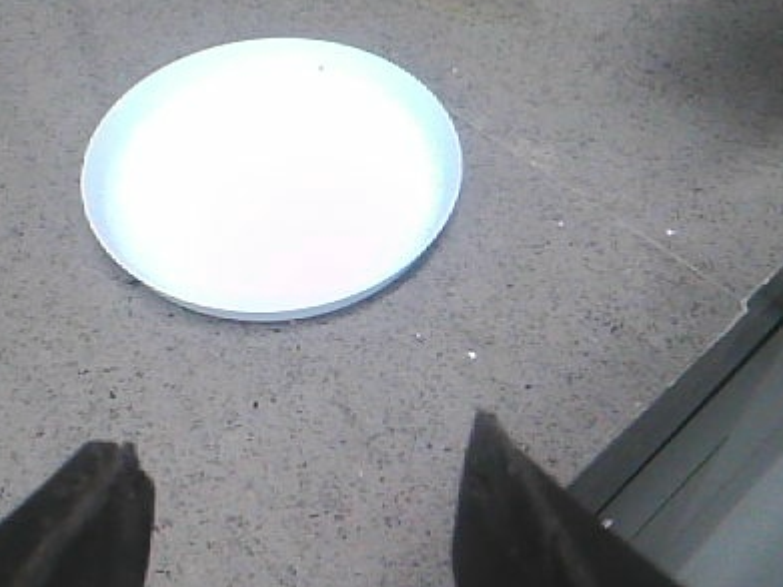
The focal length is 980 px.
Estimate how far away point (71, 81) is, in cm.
55.0
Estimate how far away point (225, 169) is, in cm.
49.6
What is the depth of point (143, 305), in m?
0.448
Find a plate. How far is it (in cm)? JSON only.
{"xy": [269, 177], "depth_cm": 49.1}
